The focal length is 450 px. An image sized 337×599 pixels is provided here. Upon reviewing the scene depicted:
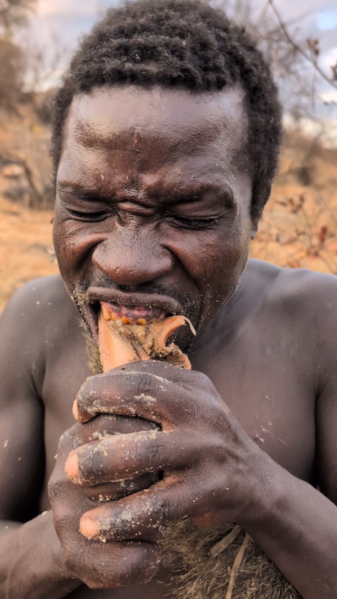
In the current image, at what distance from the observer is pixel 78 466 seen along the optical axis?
95 centimetres

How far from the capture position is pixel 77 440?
1042mm

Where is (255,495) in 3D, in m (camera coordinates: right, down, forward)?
(0.22, 0.50, 1.16)

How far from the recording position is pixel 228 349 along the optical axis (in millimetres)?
1664

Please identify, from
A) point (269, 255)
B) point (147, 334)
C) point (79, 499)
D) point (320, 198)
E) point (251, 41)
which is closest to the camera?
point (79, 499)

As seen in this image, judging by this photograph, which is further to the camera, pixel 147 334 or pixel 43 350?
pixel 43 350

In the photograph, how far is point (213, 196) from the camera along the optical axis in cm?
126

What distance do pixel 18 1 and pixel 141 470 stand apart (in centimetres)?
2326

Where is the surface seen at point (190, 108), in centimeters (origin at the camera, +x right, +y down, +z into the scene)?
(6, -52, 123)

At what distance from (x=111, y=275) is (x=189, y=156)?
1.26ft

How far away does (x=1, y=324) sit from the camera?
6.01 feet

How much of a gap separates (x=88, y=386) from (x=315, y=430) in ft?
3.13

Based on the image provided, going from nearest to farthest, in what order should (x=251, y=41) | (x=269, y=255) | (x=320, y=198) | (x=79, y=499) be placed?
(x=79, y=499), (x=251, y=41), (x=320, y=198), (x=269, y=255)

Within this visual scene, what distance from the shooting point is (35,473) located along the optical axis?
5.64 ft

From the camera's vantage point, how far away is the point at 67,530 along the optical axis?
1062mm

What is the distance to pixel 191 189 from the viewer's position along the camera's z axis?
122 cm

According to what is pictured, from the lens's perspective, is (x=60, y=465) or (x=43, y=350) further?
(x=43, y=350)

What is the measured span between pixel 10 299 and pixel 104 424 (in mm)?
1102

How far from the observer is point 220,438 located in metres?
1.05

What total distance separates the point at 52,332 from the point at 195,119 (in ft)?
3.26

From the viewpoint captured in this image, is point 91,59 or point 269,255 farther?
point 269,255

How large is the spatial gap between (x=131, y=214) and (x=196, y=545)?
3.67ft

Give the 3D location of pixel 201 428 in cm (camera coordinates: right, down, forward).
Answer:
(7, 29, 102)
